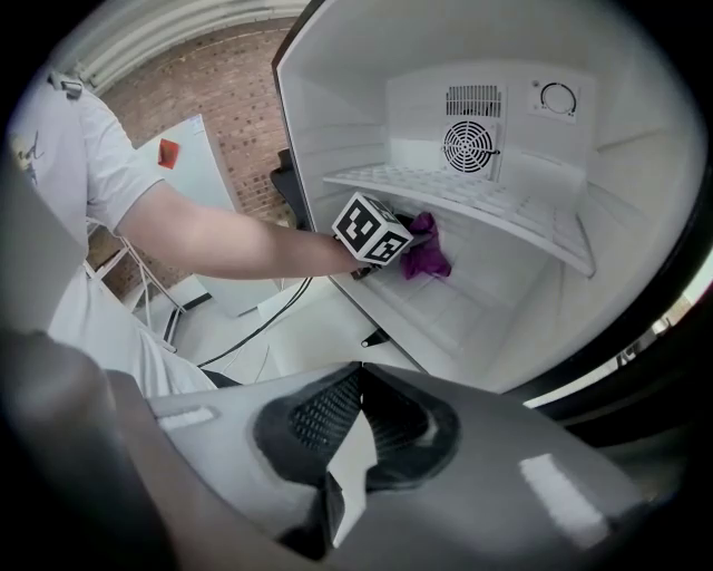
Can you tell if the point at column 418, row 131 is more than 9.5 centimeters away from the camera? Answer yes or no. Yes
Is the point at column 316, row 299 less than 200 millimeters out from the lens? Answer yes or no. No
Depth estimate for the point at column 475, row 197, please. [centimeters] The z-distance from the camera to the point at column 475, row 197 is 12.9 centimeters.
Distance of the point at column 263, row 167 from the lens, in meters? From where the picture was taken, the point at column 263, row 167 is about 1.128 meters away.
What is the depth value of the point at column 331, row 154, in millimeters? Relative to the camera, the point at column 331, row 154 sits at a depth of 246 millimeters.
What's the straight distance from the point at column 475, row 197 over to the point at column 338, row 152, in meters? Measured point to point, the point at column 475, row 197 and the point at column 338, row 152 are 0.240 meters apart.
